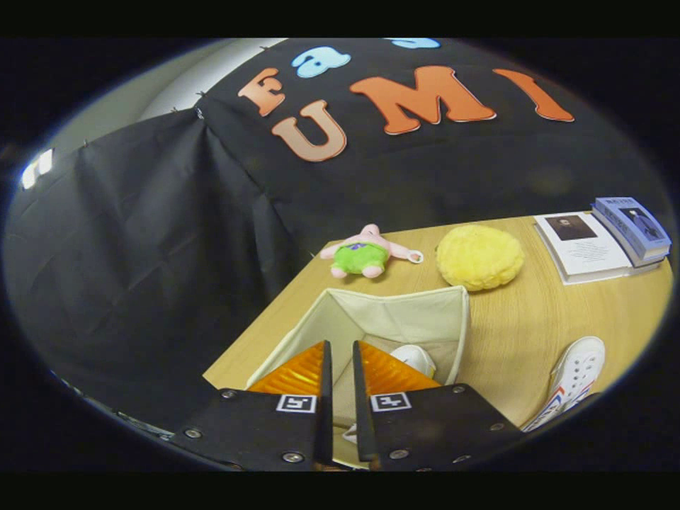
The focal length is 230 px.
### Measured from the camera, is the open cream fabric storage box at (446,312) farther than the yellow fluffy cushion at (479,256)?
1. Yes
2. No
2

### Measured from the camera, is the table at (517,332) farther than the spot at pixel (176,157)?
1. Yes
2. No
2

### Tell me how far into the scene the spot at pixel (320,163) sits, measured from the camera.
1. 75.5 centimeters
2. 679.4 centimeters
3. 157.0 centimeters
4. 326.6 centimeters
1

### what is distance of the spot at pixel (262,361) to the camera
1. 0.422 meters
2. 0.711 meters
1

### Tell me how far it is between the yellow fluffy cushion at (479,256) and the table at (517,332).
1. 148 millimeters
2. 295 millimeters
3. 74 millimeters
1

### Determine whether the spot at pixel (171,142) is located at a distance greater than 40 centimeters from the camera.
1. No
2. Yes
2

